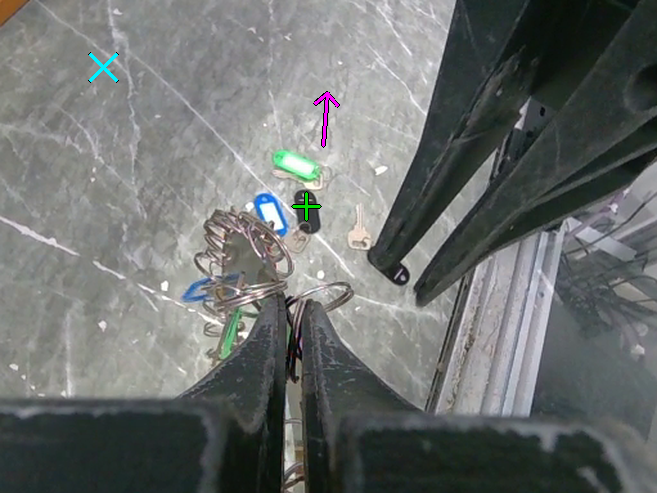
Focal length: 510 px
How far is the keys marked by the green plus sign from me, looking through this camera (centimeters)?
49.7cm
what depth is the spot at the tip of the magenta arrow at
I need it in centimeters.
56.6cm
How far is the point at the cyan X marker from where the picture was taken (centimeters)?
49.8cm
